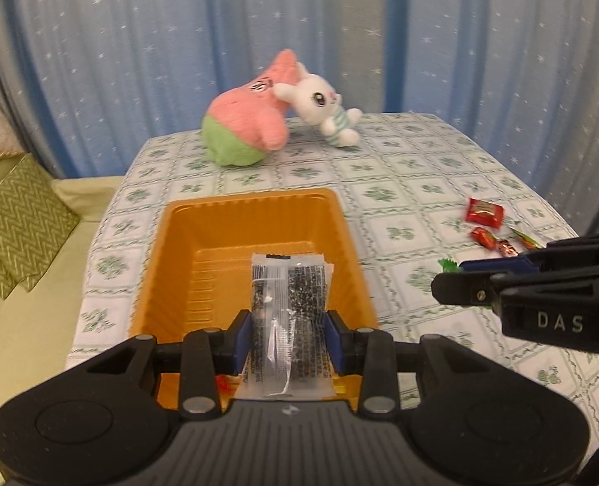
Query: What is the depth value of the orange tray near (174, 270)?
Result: 328 mm.
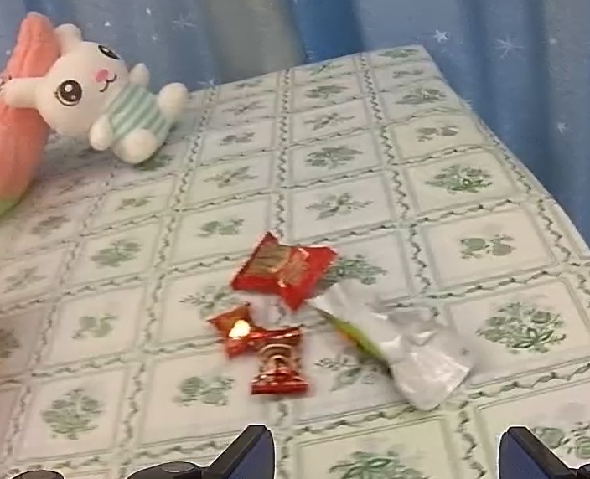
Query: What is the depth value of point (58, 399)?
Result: 419 mm.
